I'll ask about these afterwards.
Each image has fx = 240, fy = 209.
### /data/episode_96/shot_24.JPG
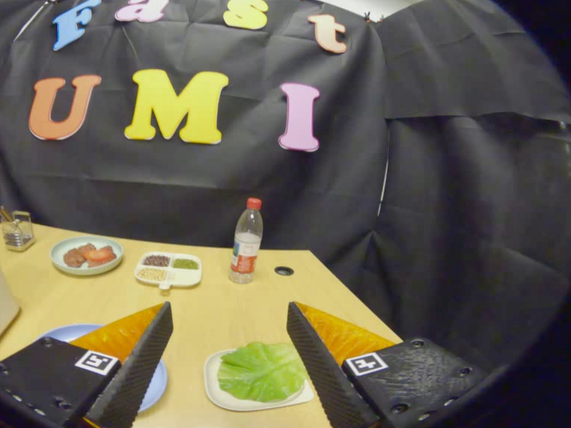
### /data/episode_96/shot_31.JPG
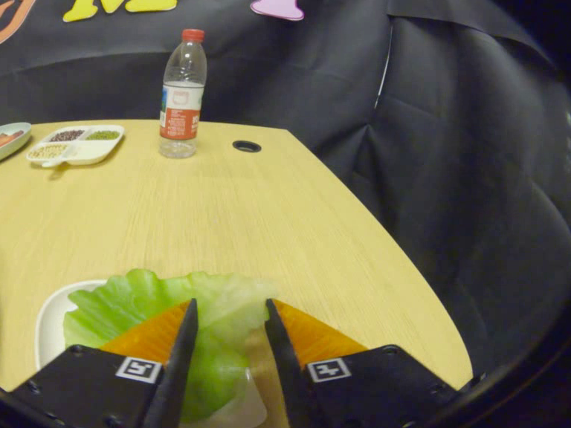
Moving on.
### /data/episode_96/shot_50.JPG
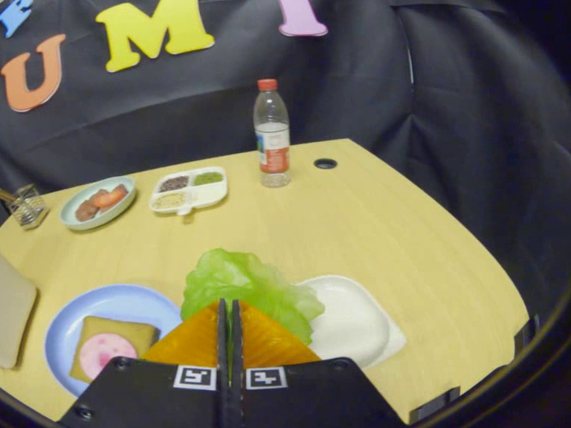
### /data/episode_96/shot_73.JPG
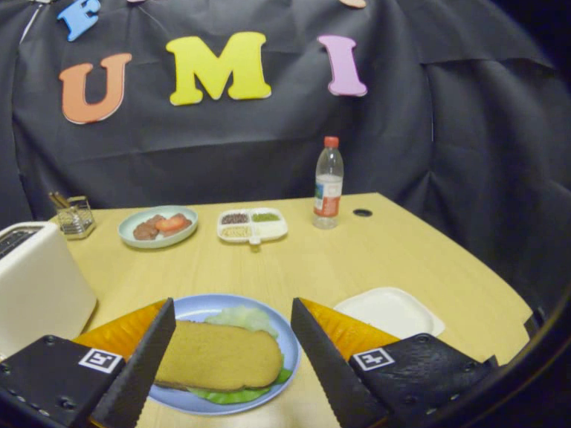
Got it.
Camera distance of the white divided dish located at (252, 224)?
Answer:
About 21.8 inches.
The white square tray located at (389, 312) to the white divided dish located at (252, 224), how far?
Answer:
Straight line: 14.7 inches.
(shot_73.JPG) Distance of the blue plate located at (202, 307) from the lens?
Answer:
About 11.2 inches from the camera.
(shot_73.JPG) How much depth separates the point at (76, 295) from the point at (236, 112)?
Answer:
Depth difference is 20.8 inches.
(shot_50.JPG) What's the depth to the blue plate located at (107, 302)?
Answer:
Looks like 8.7 inches.
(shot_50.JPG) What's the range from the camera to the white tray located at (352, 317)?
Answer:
Estimated at 9.1 inches.
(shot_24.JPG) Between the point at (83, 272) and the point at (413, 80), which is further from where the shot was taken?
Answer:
The point at (413, 80), I'd say.
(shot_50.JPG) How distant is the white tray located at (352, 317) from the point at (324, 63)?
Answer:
About 32.1 inches apart.
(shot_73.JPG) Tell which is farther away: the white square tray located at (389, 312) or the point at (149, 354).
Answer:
I'd go with the white square tray located at (389, 312).
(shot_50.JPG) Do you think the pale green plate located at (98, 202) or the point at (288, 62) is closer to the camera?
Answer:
The pale green plate located at (98, 202) sits closer.
